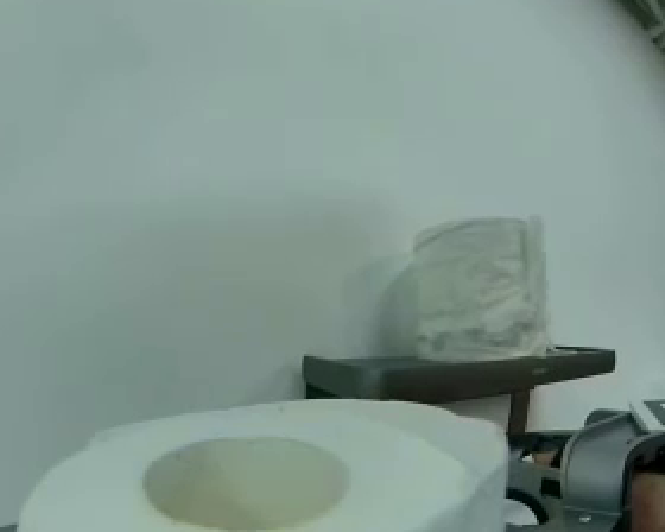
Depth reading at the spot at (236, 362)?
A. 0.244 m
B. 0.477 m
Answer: A
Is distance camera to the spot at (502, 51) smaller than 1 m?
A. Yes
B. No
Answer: A
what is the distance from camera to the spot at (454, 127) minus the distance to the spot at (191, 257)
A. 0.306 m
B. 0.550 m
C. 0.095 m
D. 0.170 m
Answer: D
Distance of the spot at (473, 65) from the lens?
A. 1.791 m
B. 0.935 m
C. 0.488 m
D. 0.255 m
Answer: C
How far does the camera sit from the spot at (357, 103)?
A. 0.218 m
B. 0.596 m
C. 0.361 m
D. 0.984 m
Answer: C
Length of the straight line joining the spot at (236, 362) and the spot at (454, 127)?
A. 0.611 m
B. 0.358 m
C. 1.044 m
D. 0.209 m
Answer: B
